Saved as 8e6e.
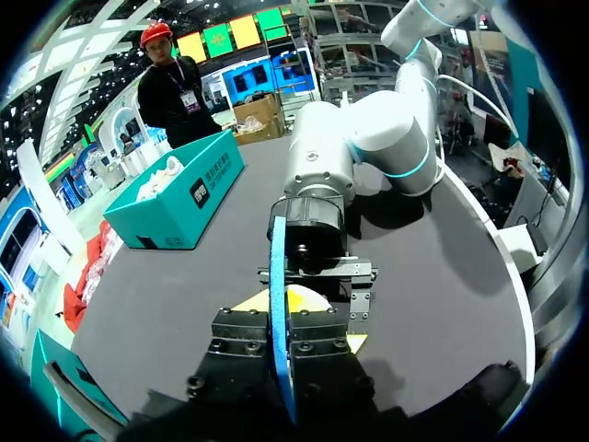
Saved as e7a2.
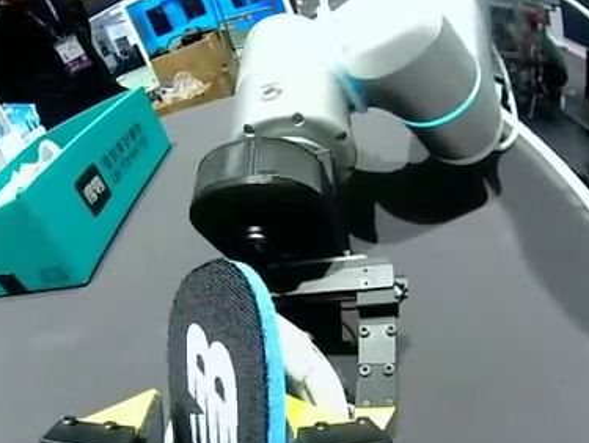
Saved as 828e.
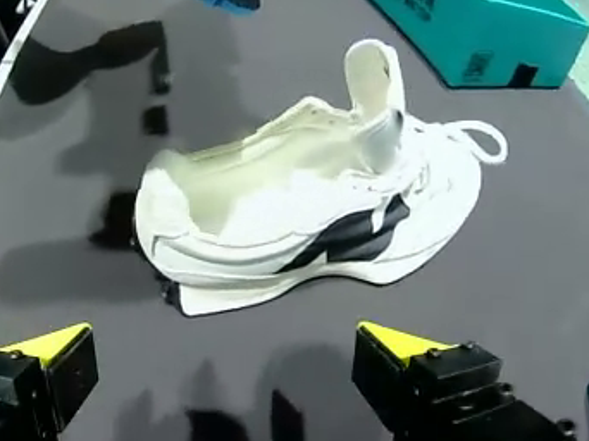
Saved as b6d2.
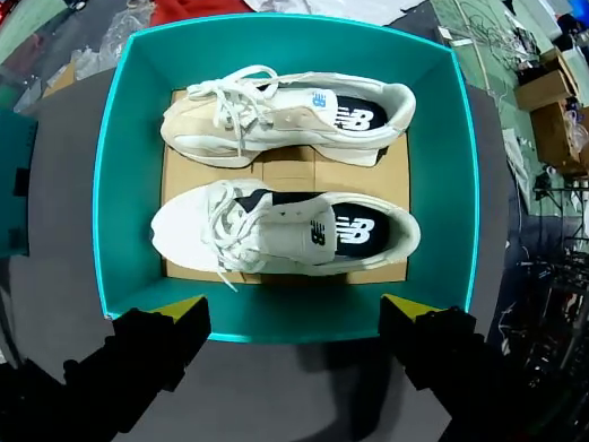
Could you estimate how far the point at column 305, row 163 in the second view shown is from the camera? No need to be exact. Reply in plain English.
Around 0.15m.
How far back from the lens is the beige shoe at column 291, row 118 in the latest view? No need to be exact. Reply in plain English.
It's 0.20m away.
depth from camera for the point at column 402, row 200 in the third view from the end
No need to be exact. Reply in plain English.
Close to 0.34m.
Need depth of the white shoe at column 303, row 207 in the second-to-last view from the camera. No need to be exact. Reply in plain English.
It's roughly 0.21m from the lens.
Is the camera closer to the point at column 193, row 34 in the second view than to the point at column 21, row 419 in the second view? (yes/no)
No
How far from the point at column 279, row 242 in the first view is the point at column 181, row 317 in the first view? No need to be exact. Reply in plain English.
0.26m or so.
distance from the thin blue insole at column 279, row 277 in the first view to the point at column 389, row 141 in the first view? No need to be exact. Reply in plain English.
Just about 0.21m.
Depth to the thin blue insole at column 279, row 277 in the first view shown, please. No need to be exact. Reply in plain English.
About 0.10m.
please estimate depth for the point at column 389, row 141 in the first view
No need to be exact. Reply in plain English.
It's 0.20m away.
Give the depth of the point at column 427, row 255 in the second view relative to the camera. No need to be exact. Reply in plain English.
Estimated at 0.28m.
